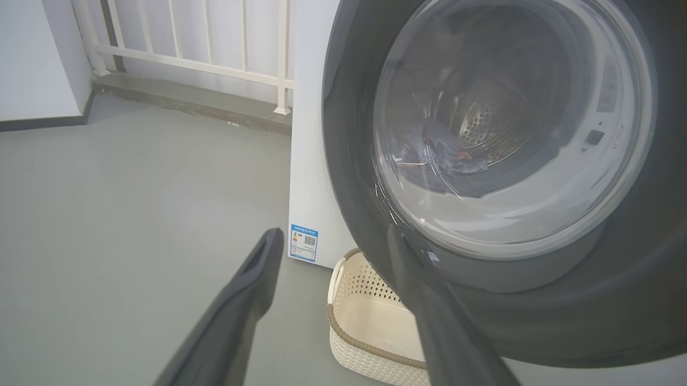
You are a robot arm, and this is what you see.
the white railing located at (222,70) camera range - 1400 mm.
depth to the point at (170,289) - 576 mm.
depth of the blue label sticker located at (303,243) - 642 mm.
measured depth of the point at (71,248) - 625 mm.
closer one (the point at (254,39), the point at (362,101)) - The point at (362,101).
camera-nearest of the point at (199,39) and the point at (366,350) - The point at (366,350).
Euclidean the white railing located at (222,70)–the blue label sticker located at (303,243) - 1210 mm.
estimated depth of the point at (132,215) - 747 mm.
